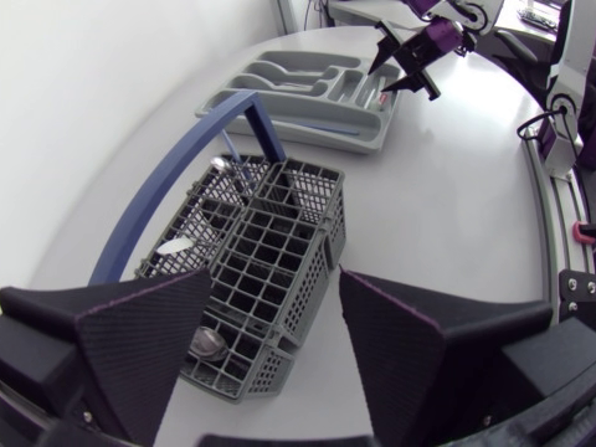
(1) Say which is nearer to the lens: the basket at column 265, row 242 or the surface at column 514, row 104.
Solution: The basket at column 265, row 242
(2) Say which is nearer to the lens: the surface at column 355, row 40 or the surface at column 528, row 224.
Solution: The surface at column 528, row 224
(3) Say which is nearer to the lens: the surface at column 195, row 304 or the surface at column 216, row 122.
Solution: The surface at column 195, row 304
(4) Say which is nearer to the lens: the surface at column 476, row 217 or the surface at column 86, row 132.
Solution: The surface at column 476, row 217
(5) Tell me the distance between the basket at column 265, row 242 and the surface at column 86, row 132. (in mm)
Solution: 585 millimeters
